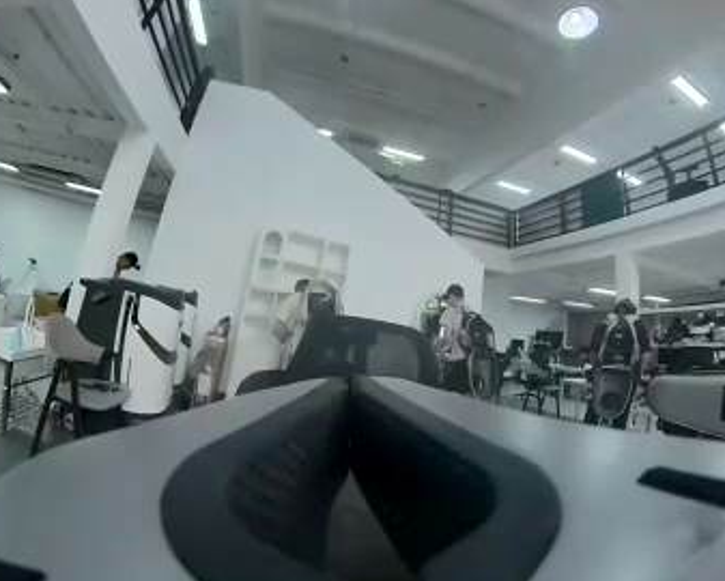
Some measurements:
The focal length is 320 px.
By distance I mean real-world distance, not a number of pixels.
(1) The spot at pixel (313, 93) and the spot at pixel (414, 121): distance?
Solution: They're about 2.51 m apart.
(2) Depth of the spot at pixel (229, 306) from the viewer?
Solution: Approximately 3.27 m.
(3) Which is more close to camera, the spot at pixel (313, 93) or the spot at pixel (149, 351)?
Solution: The spot at pixel (149, 351) is in front.
